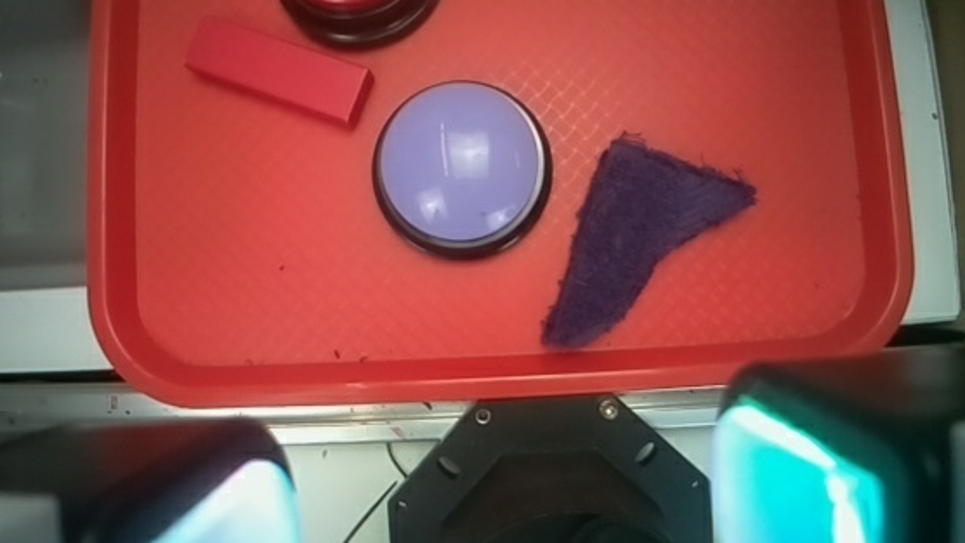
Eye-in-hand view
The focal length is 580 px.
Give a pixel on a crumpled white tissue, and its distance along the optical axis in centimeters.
Not in this picture
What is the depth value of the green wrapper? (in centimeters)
Not in this picture
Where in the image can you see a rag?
column 639, row 235
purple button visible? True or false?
True
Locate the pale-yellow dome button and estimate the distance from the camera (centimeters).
Pale-yellow dome button not visible
